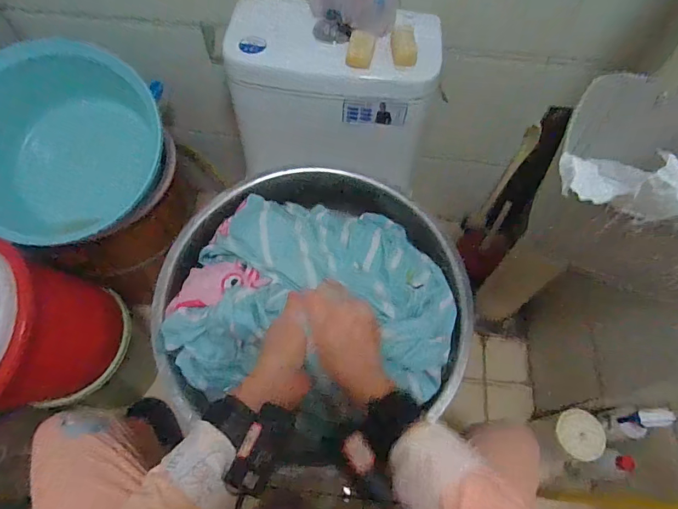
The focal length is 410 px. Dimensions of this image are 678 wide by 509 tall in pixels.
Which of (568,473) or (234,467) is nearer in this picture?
(234,467)

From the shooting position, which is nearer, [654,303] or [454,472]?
[454,472]

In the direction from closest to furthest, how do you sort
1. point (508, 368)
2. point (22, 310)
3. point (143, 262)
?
point (22, 310)
point (143, 262)
point (508, 368)

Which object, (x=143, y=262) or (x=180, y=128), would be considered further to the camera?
(x=180, y=128)

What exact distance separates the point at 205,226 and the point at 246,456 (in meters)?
0.391

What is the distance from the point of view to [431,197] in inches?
49.21

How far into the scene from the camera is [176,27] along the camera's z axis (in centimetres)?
102.2

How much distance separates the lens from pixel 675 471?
803mm

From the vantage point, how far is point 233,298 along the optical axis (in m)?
0.513

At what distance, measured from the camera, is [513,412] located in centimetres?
109.7

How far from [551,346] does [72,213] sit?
1.107 m

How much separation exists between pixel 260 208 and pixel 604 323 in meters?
0.697

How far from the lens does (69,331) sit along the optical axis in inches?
31.82

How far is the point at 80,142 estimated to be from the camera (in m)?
0.886

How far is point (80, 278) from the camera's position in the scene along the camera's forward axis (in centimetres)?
80.6

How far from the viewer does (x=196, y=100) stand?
1.105 m

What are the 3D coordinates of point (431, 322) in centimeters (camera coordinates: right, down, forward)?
(12.0, 8.8, 53.6)

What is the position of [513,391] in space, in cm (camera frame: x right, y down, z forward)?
(46.9, 36.9, 111.0)

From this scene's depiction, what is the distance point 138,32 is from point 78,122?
11.42 inches

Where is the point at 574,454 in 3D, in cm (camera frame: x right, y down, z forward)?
(52.9, 44.8, 92.5)

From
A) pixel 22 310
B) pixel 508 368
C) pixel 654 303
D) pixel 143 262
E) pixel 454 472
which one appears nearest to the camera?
pixel 454 472

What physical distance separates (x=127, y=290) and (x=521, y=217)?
93.2 cm

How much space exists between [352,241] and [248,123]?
35.0cm
